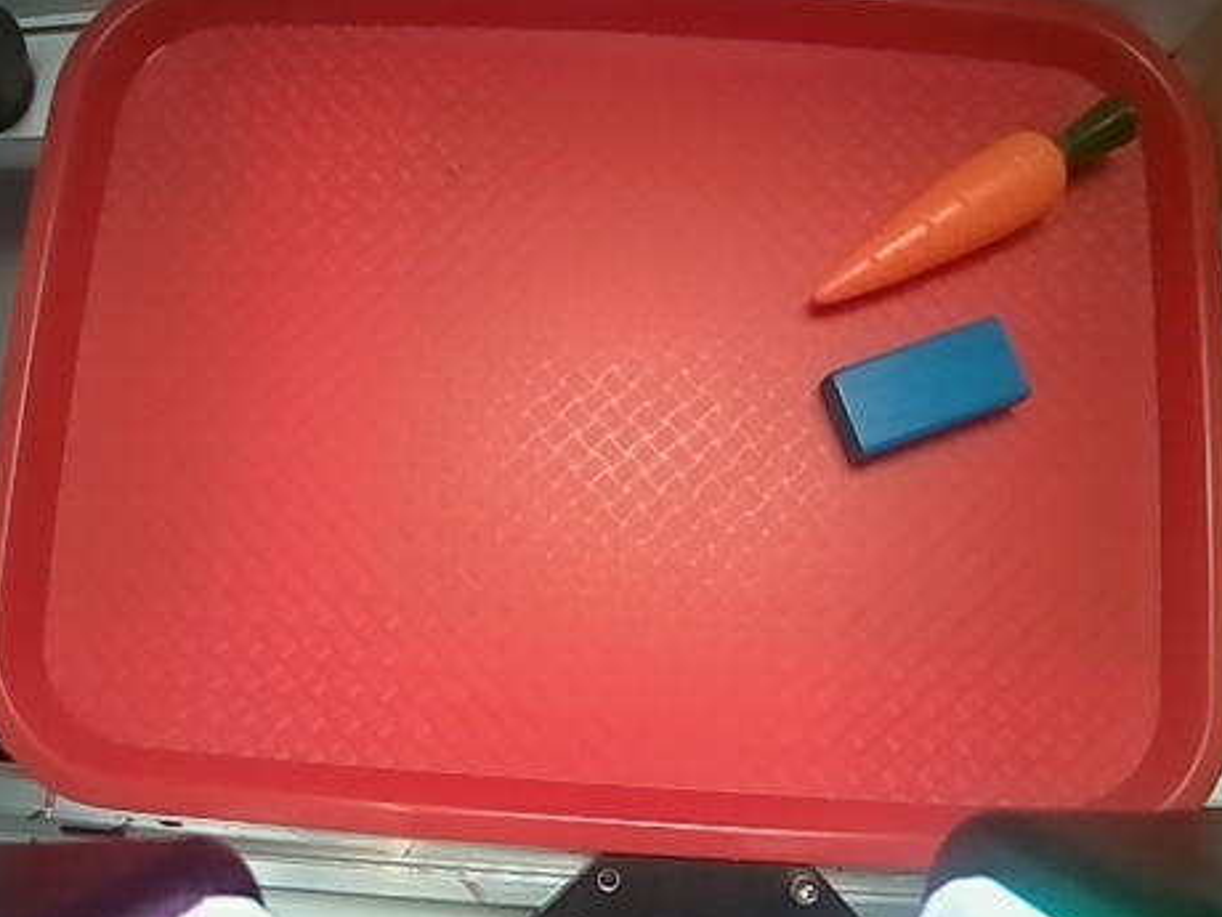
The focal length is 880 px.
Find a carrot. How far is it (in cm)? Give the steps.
Location: (1010, 184)
Endpoints: (955, 169), (991, 240)
Apparent size = √((991 − 955)² + (240 − 169)²) = 80 px
Real size ≈ 2.7 cm
Depth = focal length × real size / apparent size = 880 × 2.7 / 80 = 29.7 cm
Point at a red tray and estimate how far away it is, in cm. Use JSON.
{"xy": [431, 509], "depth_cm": 29.6}
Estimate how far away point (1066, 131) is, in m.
0.295
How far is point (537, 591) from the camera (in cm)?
29.3
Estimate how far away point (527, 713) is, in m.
0.289
